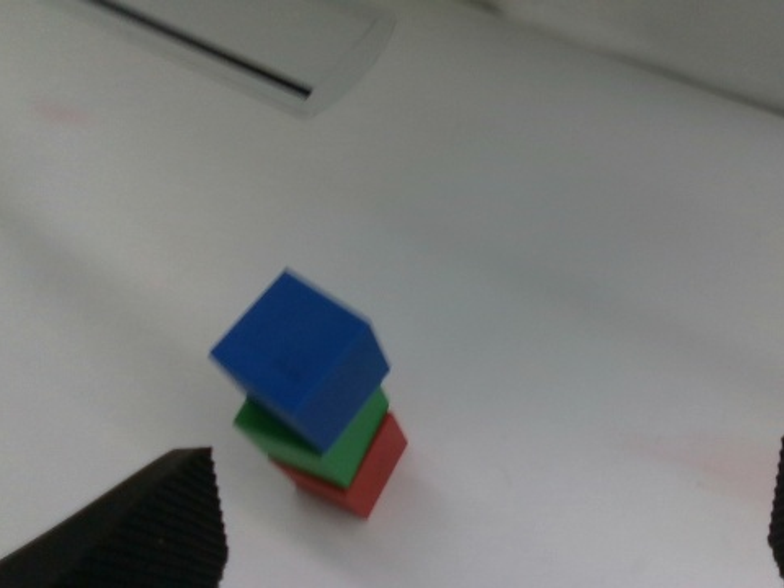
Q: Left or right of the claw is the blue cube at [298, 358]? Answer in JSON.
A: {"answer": "left"}
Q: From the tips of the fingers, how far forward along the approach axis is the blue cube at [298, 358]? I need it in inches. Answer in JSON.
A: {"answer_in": 6.9}
